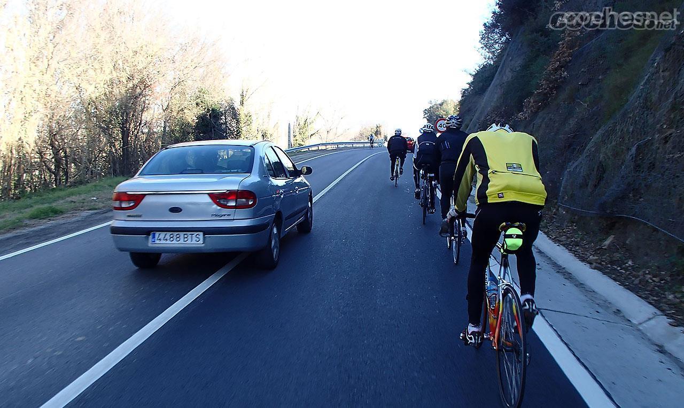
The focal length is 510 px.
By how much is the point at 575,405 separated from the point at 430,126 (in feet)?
24.0

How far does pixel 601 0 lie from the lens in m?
16.4

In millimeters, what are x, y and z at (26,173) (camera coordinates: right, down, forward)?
(-10002, -967, 16203)

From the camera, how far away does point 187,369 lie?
3699 millimetres

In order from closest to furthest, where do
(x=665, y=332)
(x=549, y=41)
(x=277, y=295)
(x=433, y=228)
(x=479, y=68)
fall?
(x=665, y=332) < (x=277, y=295) < (x=433, y=228) < (x=549, y=41) < (x=479, y=68)

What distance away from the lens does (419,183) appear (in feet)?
38.0

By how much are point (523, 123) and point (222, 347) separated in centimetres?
1490

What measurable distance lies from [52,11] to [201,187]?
47.0 ft

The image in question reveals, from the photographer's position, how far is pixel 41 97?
50.8 feet

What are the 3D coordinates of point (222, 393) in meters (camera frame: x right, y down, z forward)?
(-0.79, 1.24, 3.35)

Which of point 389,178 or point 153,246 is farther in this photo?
point 389,178

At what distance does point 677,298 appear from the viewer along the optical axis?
501 centimetres

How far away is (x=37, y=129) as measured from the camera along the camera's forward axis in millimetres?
16031

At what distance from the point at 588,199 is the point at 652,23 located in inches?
281

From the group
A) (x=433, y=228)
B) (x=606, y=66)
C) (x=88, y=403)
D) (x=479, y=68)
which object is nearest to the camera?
(x=88, y=403)

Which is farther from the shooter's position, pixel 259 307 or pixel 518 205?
pixel 259 307

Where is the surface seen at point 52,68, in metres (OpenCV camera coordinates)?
(-9.02, -4.22, 15.88)

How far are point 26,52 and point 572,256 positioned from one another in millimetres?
15580

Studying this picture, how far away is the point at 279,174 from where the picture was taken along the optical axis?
24.1ft

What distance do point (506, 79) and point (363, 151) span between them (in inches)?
911

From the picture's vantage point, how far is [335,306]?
199 inches

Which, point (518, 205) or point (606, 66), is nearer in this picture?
point (518, 205)

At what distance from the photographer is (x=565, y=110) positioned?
13.2 meters
